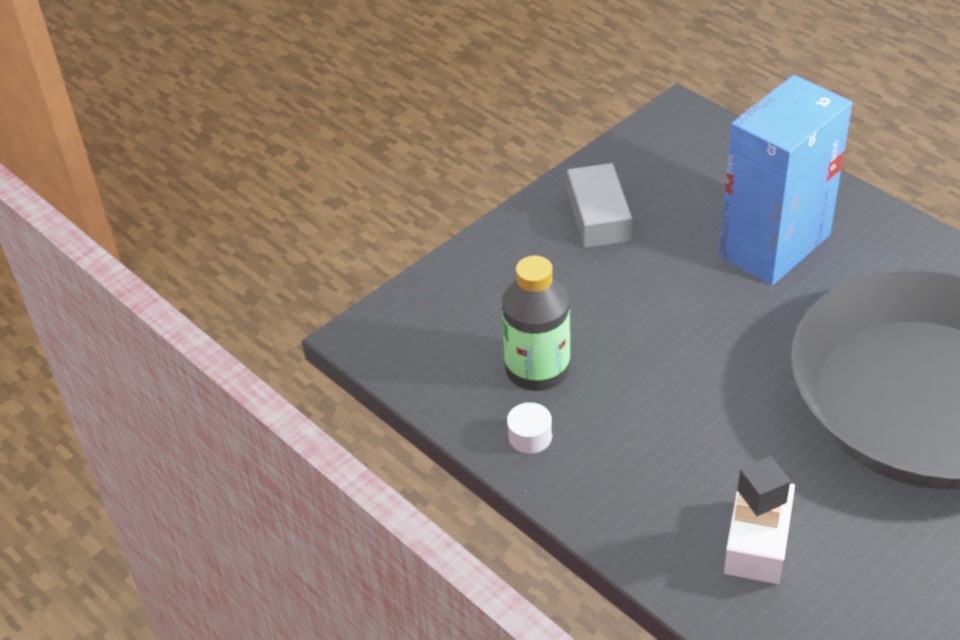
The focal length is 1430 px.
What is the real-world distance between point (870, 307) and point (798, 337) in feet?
0.32

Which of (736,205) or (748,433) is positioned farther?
(736,205)

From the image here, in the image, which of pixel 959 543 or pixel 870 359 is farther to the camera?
pixel 870 359

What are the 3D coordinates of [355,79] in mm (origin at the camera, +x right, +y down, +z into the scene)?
(-278, -537, 3195)

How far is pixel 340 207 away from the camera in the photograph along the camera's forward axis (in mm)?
2894

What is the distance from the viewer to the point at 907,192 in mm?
2839

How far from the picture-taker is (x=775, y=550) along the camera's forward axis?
1.10m

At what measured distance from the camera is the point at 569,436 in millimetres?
1241

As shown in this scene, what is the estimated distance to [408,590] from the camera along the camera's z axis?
0.80 m

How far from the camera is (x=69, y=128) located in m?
2.54

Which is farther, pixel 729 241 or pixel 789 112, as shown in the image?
pixel 729 241

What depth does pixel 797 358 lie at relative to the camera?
4.054ft

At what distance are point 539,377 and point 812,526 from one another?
0.878ft

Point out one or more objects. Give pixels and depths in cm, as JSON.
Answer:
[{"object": "cap", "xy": [529, 428], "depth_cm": 121.9}, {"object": "block", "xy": [599, 205], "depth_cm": 140.1}]

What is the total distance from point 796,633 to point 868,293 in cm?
35.1

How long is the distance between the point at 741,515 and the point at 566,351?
231 millimetres

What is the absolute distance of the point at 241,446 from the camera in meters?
0.88

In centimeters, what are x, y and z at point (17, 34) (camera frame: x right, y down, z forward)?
(-77.3, -47.7, 239.2)
